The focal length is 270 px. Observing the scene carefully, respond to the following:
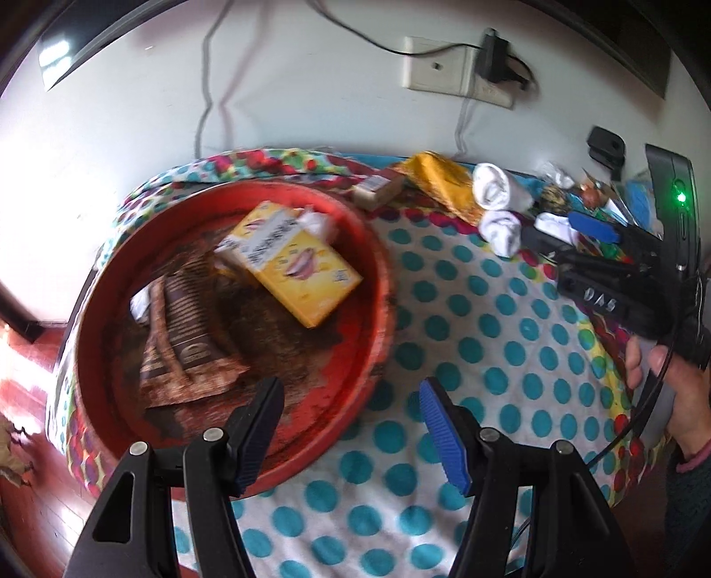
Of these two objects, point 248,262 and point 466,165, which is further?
point 466,165

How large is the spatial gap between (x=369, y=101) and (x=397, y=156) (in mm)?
105

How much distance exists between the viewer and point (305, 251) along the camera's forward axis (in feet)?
0.649

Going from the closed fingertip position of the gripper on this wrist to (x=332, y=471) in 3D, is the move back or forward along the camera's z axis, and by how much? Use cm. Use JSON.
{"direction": "forward", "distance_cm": 3.5}

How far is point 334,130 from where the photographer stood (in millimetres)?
349

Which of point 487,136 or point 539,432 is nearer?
point 539,432

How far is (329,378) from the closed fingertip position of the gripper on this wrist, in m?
0.075

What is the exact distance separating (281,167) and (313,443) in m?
0.344

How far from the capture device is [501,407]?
0.185 metres

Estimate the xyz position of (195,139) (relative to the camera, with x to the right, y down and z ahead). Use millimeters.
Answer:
(-253, -271, 327)

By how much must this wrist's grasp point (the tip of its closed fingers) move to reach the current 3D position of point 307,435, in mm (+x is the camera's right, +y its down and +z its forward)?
(-31, 56, 46)

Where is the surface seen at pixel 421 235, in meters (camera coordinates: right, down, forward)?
(0.076, -0.078, 0.284)

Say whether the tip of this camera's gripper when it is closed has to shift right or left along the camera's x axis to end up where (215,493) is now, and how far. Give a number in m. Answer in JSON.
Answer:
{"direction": "left", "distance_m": 0.032}

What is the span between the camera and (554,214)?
0.948ft

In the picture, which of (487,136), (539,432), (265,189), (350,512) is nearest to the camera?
(350,512)

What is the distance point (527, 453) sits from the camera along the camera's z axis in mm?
64

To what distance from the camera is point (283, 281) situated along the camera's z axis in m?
0.195

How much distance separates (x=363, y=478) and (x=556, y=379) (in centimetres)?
18.9

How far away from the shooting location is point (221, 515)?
0.042 metres

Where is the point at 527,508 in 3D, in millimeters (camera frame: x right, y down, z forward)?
(138, 157, 136)

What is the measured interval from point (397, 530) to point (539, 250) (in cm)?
22.8

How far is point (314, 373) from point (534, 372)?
0.626ft

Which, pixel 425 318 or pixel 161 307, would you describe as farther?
pixel 425 318

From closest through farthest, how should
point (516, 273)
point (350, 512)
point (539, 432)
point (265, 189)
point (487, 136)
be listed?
point (350, 512) → point (539, 432) → point (516, 273) → point (265, 189) → point (487, 136)

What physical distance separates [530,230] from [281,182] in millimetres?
258

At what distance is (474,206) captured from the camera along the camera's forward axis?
0.289 m

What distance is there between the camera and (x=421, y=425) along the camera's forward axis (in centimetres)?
18.2
